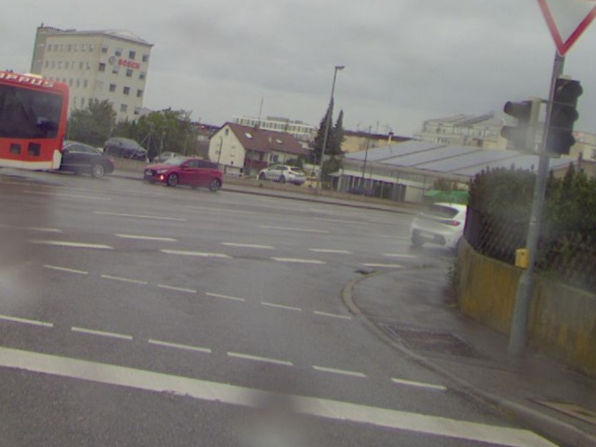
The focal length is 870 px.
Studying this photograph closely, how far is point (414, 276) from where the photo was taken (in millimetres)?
18841

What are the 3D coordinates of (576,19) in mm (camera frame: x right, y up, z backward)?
(3085, 2235, -10238)

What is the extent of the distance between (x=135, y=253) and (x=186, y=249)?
6.81 feet

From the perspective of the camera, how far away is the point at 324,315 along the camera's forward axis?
1138cm

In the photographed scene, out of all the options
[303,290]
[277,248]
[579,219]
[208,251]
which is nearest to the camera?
[579,219]

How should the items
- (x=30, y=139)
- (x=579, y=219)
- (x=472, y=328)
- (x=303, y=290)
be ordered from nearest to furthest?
(x=579, y=219) → (x=472, y=328) → (x=303, y=290) → (x=30, y=139)

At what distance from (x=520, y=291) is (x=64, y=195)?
14.5 meters

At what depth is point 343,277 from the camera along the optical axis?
16895 mm

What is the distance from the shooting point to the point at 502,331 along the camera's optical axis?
12.1 meters

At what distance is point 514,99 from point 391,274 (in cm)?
840

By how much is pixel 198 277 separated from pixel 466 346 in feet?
13.2

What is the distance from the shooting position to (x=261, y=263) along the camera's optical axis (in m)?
16.4

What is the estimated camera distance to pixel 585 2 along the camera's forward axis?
10.2 metres

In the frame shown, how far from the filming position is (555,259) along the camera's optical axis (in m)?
11.1

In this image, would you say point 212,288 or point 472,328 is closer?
point 212,288

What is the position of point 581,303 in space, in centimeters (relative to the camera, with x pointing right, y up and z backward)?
(304, -81, -1028)

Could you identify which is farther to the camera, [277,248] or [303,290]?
[277,248]

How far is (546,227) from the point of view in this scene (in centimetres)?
1131

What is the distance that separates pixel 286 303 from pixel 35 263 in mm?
3332

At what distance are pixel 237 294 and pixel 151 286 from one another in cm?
132

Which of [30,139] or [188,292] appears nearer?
[188,292]

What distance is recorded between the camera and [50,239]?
13.7m

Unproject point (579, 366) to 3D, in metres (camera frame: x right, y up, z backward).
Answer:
(2.95, -1.43, -10.12)
